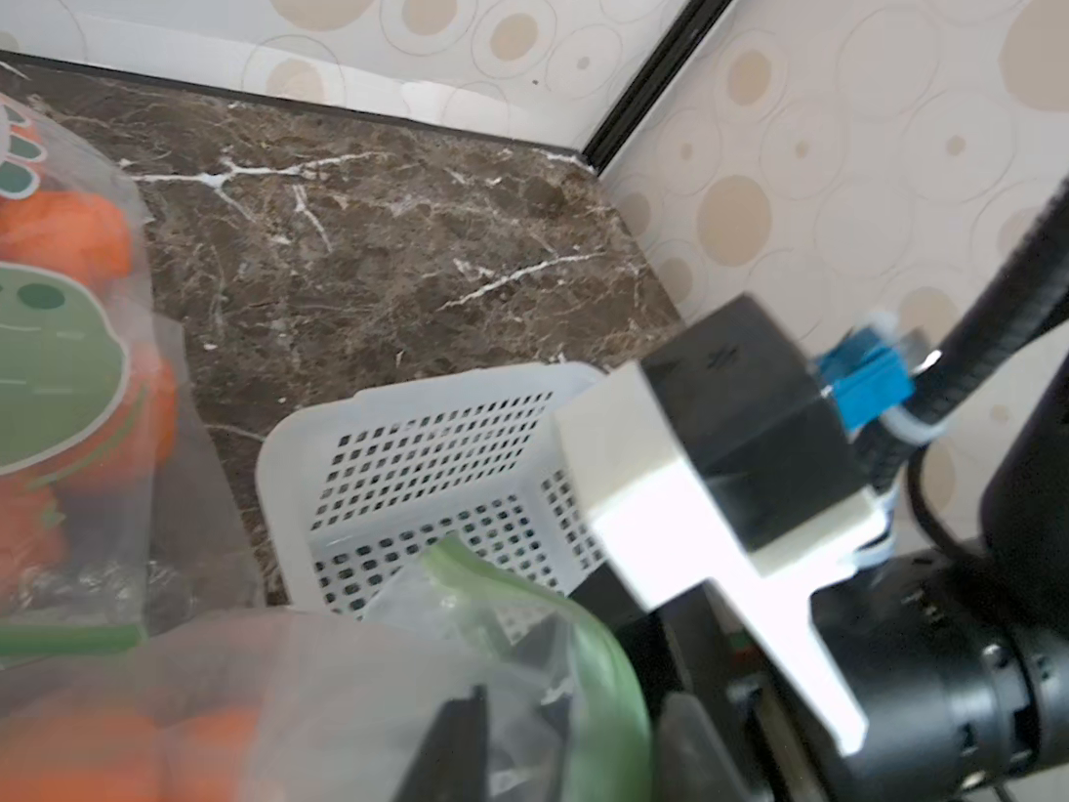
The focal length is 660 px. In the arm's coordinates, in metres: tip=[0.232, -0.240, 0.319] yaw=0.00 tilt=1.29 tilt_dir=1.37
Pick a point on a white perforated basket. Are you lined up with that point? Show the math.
White perforated basket: pixel (406, 465)
Going straight down, the gripper lands at: (565, 734)
Error right in the picture ≈ 0.051 m (measured parallel to the ground, though from here the point appears left of the landing spot)
Error up in the picture ≈ 0.211 m
Picture right, in the arm's axes = (cos(yaw), sin(yaw)) = (cos(0.00), sin(0.00)) = (1.000, 0.000)
Picture up, in the arm's axes = (-sin(yaw), cos(yaw)) = (0.000, 1.000)
Move = error right × picture right + error up × picture up = 0.051 × (1.000, 0.000) + 0.211 × (0.000, 1.000) = (0.051, 0.211) m
New position = tip + move = (0.232, -0.240) + (0.051, 0.211) = (0.283, -0.029) m
Length of the move = √(0.051² + 0.211²) = 0.217 m
Lined up (within 0.02 m)? 0.217 ≥ 0.02, so no
